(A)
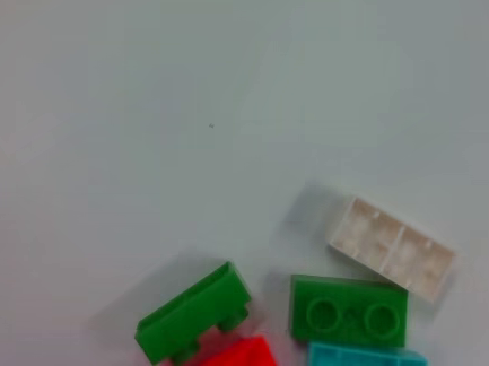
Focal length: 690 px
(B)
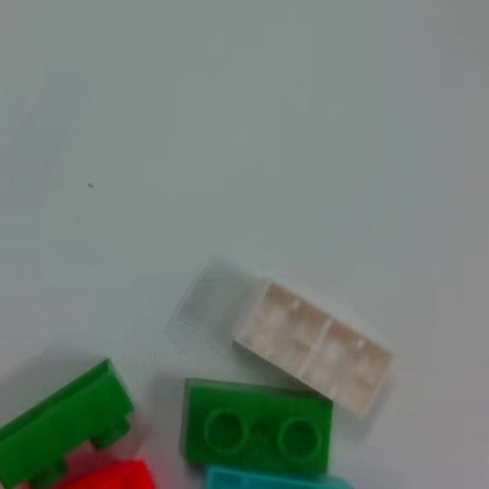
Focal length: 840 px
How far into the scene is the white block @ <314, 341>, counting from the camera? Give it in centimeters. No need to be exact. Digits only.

18

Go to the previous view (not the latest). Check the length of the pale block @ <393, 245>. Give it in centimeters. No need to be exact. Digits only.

3

